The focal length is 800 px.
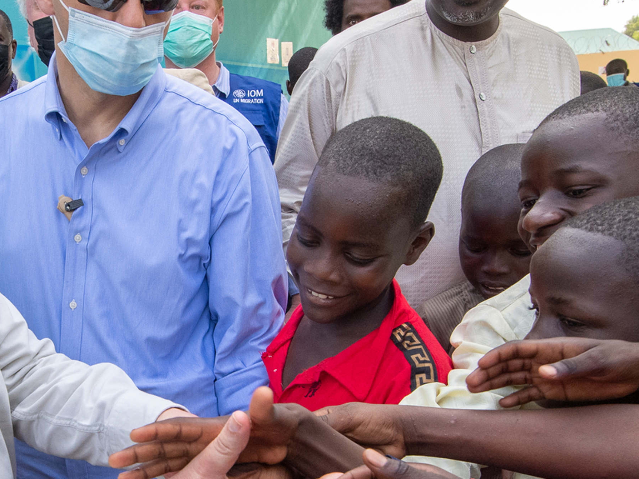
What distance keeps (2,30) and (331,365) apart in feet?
12.4

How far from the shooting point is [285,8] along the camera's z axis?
12638 mm

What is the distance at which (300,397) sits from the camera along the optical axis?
219cm

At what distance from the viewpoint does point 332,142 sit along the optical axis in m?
2.50

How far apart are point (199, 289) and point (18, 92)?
2.80 ft

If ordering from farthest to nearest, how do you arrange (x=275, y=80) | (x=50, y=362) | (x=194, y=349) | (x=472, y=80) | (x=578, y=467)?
1. (x=275, y=80)
2. (x=472, y=80)
3. (x=194, y=349)
4. (x=50, y=362)
5. (x=578, y=467)

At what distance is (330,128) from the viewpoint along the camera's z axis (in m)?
3.03

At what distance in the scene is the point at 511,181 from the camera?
102 inches

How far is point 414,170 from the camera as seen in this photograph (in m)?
2.31

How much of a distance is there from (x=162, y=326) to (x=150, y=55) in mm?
801

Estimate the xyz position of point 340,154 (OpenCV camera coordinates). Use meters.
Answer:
(0.05, -0.24, 2.35)

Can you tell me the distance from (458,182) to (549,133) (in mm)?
717

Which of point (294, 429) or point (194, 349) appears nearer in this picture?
point (294, 429)

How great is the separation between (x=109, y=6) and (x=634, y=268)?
1534 mm

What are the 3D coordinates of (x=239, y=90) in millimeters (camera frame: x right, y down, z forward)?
(-515, -949, 5093)

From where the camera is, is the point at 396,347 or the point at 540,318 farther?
the point at 396,347

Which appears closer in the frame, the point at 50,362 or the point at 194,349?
the point at 50,362

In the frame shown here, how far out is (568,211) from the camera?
82.9 inches

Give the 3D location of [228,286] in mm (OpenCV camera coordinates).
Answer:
(-249, 128, 2157)

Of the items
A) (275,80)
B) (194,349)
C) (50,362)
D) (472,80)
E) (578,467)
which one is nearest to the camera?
(578,467)

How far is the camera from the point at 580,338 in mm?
1595

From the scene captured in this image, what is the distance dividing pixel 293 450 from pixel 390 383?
46cm

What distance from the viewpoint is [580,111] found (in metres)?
2.20
